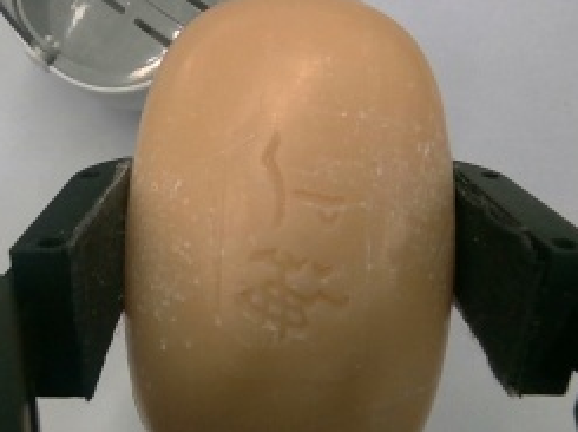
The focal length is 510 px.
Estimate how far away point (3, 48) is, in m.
0.211
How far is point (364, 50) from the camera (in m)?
0.089
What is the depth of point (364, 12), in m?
0.096
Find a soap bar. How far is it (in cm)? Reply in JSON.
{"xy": [289, 263], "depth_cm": 8.0}
